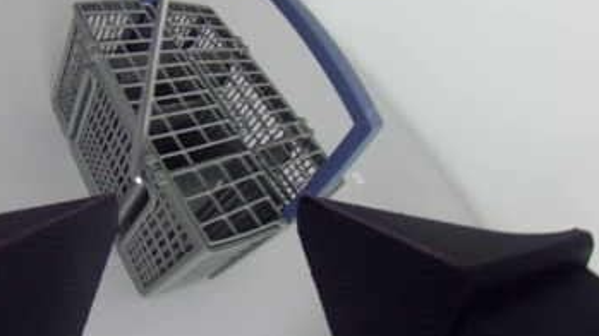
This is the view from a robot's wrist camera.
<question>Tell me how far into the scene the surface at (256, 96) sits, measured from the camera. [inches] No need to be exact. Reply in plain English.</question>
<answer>From where the picture was taken, the surface at (256, 96) is about 13 in away.</answer>
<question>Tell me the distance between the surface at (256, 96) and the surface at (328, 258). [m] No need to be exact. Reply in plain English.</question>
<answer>The Euclidean distance from the surface at (256, 96) to the surface at (328, 258) measures 0.26 m.</answer>
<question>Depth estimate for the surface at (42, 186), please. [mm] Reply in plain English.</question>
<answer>The surface at (42, 186) lies at roughly 271 mm from the camera.</answer>
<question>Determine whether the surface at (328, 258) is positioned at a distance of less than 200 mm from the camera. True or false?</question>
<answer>True.</answer>
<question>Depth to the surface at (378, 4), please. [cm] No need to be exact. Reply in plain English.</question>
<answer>Seen from the camera, the surface at (378, 4) lies at a depth of 74 cm.</answer>
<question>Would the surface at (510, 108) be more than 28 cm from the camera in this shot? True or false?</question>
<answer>True.</answer>
